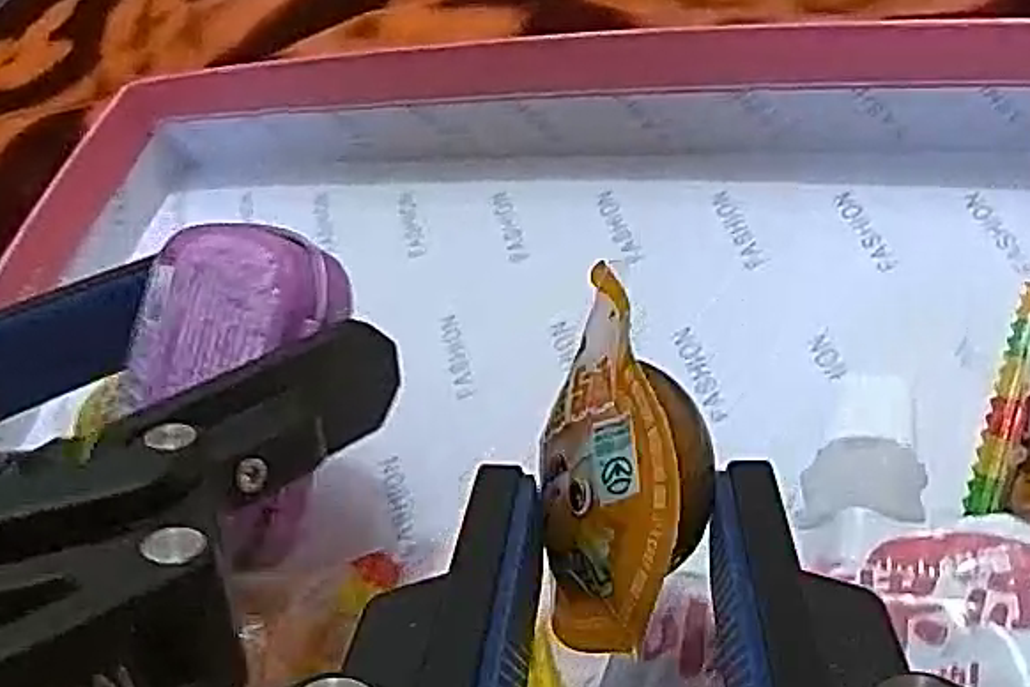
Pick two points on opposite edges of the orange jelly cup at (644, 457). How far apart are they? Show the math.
True size: about 1.9 cm
Opposite edges: (540, 457), (712, 457)
Size in the image = 712 - 540 = 172 px
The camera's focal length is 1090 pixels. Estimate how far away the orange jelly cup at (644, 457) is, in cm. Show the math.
Depth = focal length * true size / size in the image = 1090 * 1.9 / 172 = 12.0 cm
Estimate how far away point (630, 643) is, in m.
0.112
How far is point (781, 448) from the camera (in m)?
0.184
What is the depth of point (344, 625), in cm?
17.1
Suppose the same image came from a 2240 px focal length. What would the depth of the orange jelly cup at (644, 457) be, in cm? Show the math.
Depth = focal length * true size / size in the image = 2240 * 1.9 / 172 = 24.7 cm
